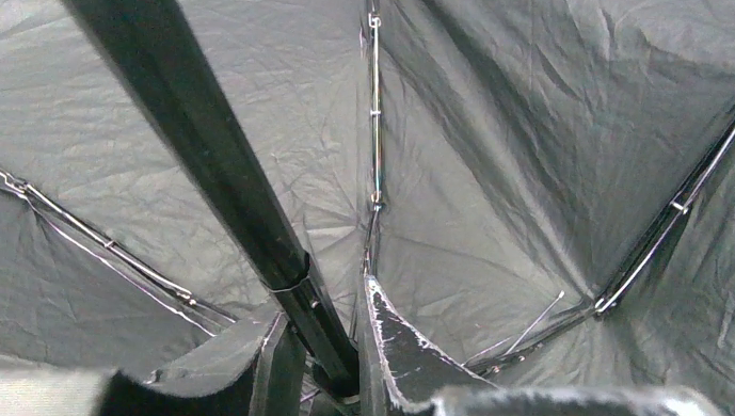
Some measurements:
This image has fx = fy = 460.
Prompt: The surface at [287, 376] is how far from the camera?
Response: Maybe 0.097 meters.

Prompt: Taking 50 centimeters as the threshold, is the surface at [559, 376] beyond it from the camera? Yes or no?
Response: no

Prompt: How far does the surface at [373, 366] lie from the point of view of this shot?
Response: It's about 0.081 meters away.

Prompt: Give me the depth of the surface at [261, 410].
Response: 0.072 meters.

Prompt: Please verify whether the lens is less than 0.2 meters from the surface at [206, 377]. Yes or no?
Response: yes

